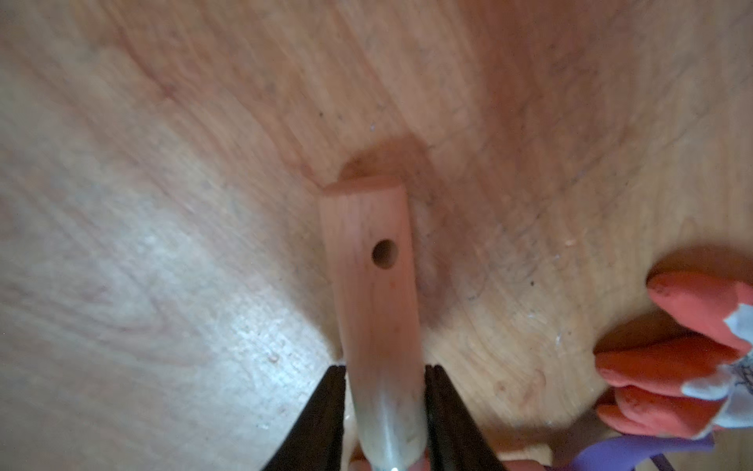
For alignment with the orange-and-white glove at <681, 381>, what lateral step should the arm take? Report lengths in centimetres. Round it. Right by 13 cm.
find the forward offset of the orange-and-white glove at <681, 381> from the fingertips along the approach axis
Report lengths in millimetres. 11 mm.
